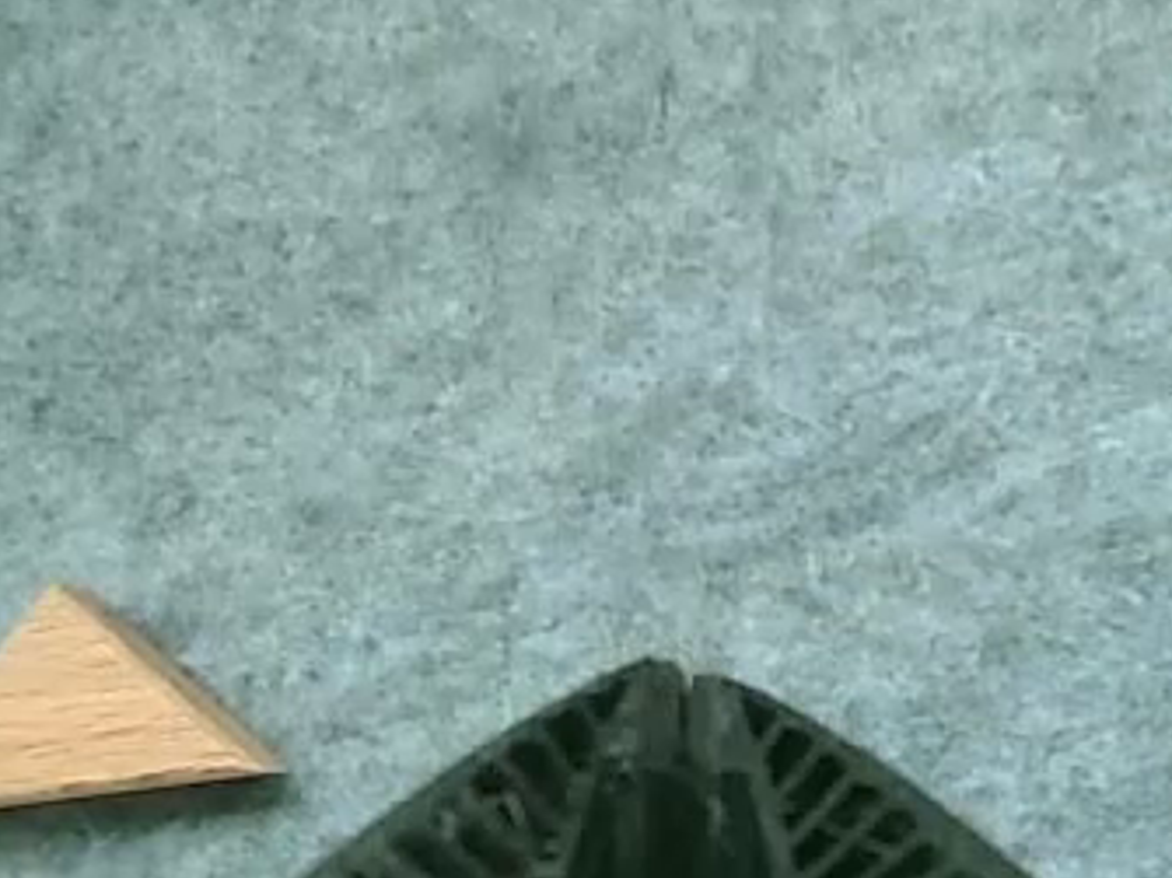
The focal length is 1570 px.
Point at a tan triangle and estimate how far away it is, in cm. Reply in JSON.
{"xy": [75, 708], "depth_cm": 17.9}
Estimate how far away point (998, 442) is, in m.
0.18
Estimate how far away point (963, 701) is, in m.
0.18
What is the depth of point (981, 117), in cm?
19.2
